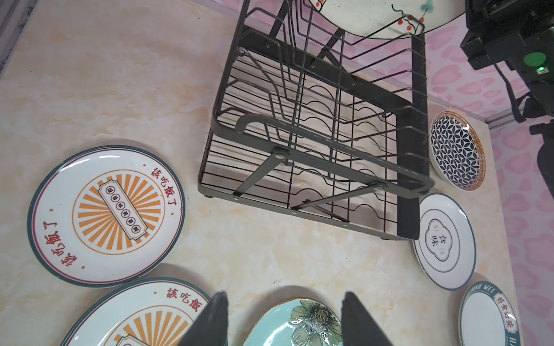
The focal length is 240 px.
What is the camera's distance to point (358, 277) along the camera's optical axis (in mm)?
452

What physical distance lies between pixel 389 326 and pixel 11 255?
594 mm

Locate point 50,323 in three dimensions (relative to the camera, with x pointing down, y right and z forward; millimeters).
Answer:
(173, -276, 296)

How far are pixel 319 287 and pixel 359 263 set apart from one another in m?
0.098

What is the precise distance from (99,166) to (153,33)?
0.241m

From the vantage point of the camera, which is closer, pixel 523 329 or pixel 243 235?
pixel 243 235

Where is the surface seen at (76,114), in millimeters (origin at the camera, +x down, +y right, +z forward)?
(-81, -296, 356)

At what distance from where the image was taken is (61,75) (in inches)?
14.17

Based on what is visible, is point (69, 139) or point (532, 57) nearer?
point (532, 57)

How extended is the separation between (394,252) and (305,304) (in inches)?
9.05

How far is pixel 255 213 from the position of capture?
413 millimetres

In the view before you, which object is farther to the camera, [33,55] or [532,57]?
[33,55]

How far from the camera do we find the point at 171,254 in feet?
1.171

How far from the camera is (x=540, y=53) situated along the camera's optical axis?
0.206 m

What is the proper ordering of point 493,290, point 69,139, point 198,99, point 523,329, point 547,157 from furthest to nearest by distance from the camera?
point 523,329
point 493,290
point 198,99
point 69,139
point 547,157

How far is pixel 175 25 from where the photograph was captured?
1.446 feet

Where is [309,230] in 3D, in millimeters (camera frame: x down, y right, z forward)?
(101, 61, 439)

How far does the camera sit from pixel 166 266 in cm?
35.1

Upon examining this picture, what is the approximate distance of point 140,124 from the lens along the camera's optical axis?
38.2cm

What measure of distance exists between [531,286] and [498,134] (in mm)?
423

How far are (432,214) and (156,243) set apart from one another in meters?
0.576

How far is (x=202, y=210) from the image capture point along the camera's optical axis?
0.385 metres

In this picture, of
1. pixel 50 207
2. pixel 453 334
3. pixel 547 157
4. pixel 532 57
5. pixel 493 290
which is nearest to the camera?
pixel 532 57
